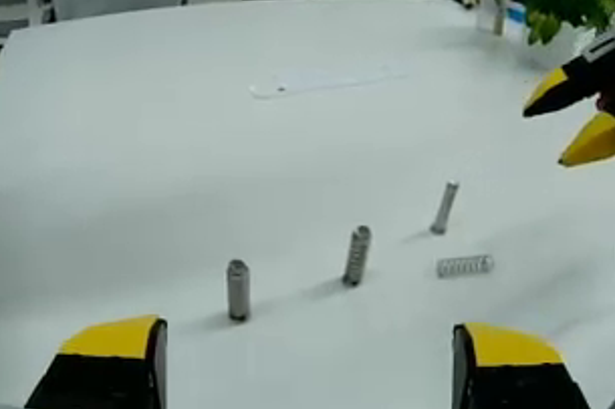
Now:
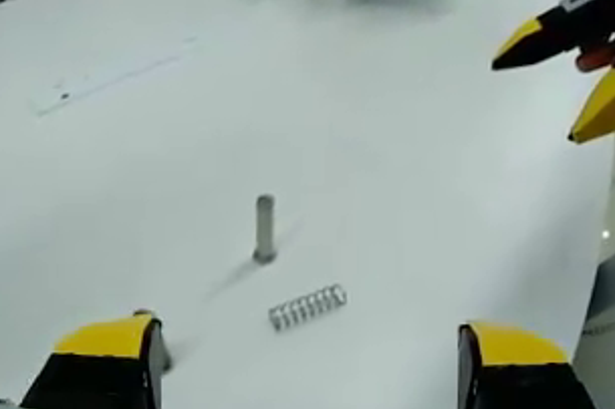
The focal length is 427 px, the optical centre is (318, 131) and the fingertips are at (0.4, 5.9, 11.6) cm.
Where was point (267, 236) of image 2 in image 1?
[444, 215]
